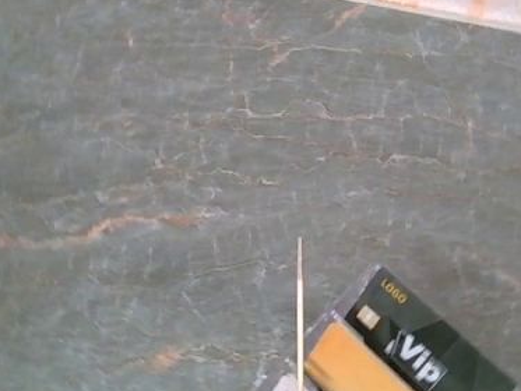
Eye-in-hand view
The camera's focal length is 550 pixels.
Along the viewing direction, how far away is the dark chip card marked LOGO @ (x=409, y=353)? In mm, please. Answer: 274 mm.
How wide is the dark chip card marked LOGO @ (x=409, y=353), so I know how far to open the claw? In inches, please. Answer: 0.7 in.
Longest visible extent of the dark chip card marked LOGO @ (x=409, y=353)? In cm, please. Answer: 2.9 cm.
